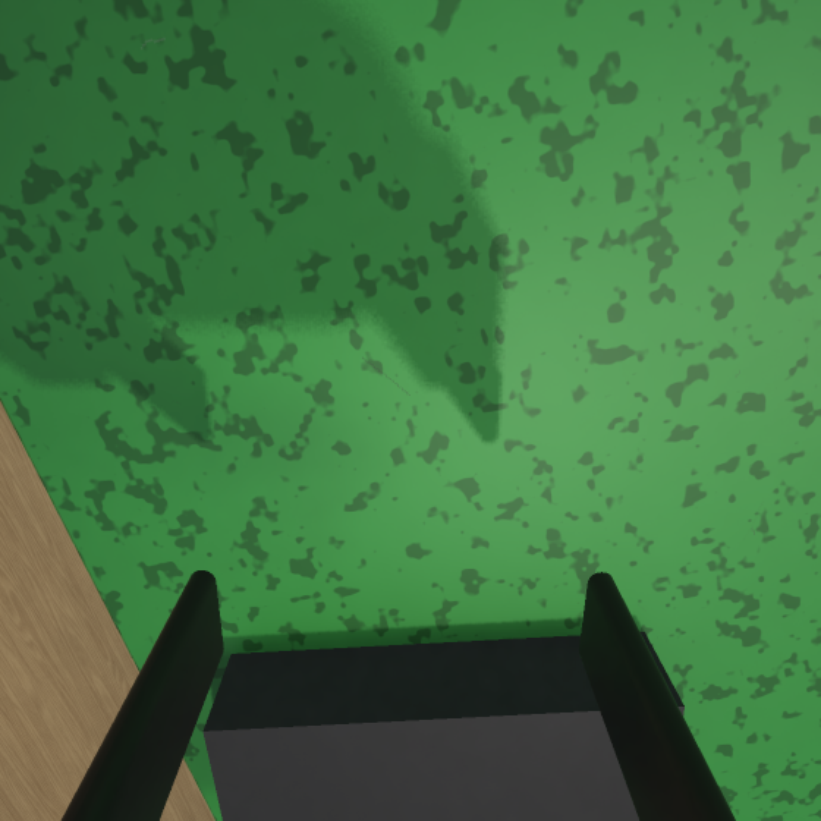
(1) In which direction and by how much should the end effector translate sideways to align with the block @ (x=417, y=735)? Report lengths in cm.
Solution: 0.3 cm to the right
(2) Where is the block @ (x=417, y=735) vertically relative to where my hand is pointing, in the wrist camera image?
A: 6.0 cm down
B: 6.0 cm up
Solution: A: 6.0 cm down
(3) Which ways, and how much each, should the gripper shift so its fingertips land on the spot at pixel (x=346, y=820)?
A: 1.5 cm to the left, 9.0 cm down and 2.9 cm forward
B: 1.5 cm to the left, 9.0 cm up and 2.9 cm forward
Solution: A: 1.5 cm to the left, 9.0 cm down and 2.9 cm forward
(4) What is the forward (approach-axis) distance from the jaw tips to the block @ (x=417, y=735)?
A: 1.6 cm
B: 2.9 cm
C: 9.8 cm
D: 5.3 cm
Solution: B: 2.9 cm
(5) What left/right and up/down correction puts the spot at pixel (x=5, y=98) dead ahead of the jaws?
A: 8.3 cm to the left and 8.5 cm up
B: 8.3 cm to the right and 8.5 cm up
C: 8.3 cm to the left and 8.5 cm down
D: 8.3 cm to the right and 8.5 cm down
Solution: A: 8.3 cm to the left and 8.5 cm up
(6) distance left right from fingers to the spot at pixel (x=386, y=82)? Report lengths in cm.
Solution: 0.3 cm to the left
